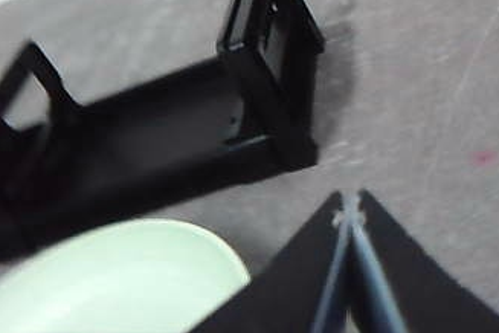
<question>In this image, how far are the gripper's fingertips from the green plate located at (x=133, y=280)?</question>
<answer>235 mm</answer>
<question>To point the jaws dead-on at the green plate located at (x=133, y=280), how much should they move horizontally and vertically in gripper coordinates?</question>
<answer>104 mm to the left, 139 mm down</answer>
